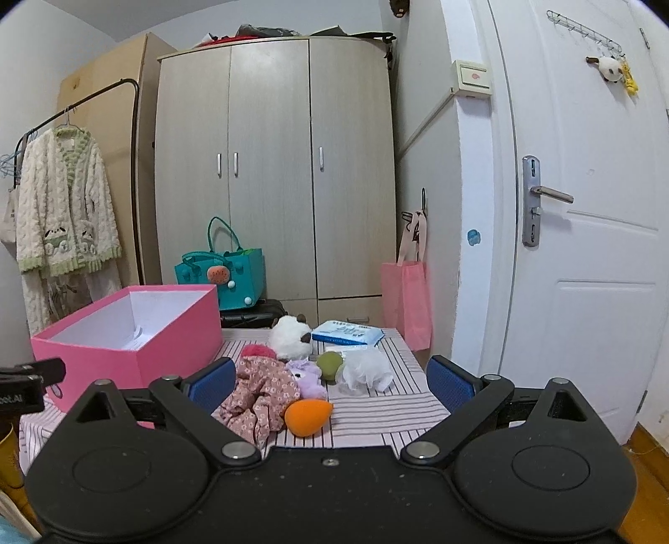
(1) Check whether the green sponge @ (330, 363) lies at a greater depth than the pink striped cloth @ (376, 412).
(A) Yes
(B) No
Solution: A
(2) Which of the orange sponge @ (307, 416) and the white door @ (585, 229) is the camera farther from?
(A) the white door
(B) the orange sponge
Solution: A
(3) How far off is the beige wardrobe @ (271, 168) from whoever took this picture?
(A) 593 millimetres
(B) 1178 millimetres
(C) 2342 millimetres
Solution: B
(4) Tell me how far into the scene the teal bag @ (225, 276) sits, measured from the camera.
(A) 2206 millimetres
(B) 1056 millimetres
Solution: B
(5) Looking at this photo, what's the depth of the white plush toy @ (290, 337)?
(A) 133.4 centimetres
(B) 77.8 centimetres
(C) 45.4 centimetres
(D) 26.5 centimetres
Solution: C
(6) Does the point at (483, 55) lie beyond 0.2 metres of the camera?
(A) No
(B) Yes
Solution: B
